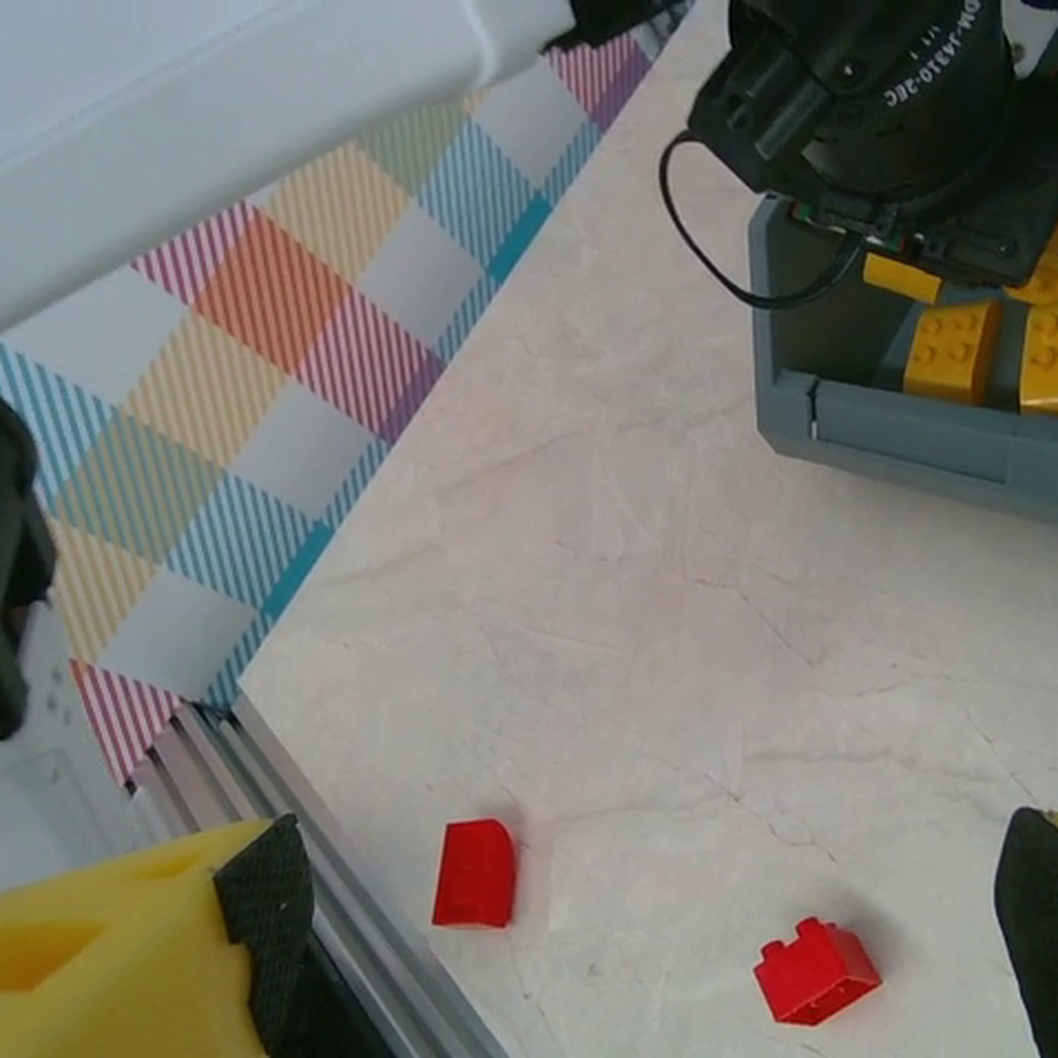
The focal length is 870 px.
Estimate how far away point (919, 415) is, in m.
0.340
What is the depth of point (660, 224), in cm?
61.2
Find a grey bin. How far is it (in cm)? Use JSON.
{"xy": [833, 403], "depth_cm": 36.9}
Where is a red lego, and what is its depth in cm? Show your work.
Position in the image: (813, 974)
Edge pixels: (766, 1001), (859, 941)
Size in the image = sqrt((859 - 766)^2 + (1001 - 941)^2) = 111 px
True size: about 4.0 cm
Depth = focal length * true size / size in the image = 870 * 4.0 / 111 = 31.4 cm
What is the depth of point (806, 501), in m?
0.428
